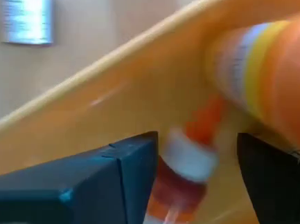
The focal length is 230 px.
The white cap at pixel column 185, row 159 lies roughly 12 millimetres from the fingertips.
